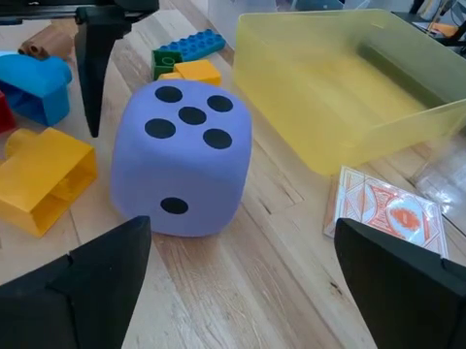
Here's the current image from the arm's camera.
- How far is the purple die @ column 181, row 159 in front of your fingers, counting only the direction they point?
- 2.5 in
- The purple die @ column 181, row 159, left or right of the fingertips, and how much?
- 1.1 in to the left
